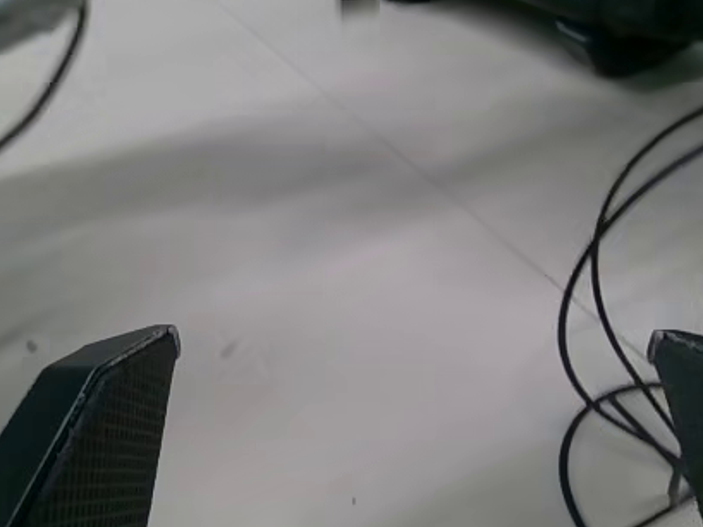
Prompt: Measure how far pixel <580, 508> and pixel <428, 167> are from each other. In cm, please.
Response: Close to 27.1 centimetres.

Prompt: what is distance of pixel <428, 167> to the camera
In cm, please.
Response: 49.2 centimetres, roughly.

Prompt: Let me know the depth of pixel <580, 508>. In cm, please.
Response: I'd estimate 28.9 centimetres.

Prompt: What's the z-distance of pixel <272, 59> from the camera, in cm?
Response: It's roughly 60.9 centimetres from the lens.

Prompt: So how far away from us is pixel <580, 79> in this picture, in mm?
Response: Looks like 597 millimetres.

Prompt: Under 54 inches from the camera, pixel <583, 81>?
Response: Yes.

